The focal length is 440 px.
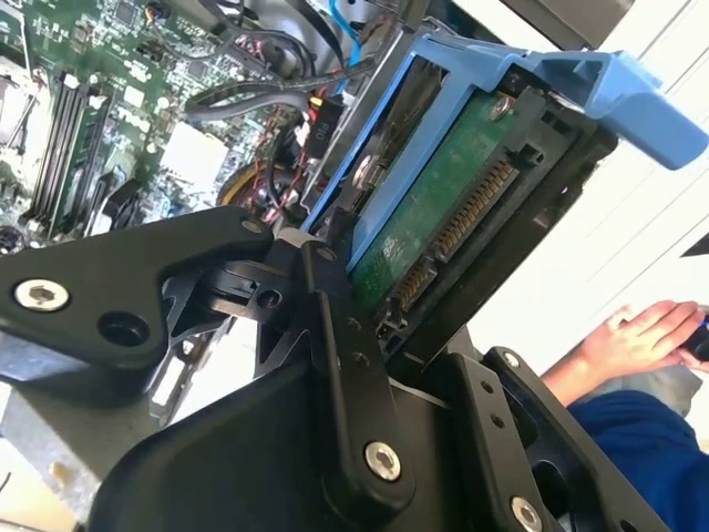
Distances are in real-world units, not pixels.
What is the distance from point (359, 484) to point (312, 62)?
13.17 inches

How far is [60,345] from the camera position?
61 mm

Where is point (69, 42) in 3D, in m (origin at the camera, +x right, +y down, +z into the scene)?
(-0.215, -0.168, 0.329)

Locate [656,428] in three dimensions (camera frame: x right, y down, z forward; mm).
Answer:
(471, 255, 672)

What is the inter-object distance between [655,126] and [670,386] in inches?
35.43

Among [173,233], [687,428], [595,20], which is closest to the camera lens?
[173,233]

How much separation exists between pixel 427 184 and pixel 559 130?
3.5cm

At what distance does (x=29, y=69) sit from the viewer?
334 millimetres

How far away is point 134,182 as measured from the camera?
365 mm

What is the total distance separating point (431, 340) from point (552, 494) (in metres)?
0.043

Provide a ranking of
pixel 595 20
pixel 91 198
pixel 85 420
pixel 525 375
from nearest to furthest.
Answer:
pixel 85 420, pixel 525 375, pixel 595 20, pixel 91 198

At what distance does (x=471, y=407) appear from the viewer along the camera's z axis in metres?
0.090

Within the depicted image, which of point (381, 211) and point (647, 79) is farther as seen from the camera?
point (381, 211)

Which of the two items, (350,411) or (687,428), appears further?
(687,428)

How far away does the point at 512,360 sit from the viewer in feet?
0.388

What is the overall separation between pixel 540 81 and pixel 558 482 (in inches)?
3.46

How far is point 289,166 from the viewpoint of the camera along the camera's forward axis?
1.066 ft

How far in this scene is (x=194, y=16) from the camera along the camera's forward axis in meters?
0.323

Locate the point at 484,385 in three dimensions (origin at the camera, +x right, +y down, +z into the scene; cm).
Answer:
(3.0, 2.7, 9.9)

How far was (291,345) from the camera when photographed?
0.319 ft

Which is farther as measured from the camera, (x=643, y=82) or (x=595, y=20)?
(x=595, y=20)

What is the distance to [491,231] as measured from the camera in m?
0.094

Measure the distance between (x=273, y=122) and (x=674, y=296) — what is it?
0.546 m
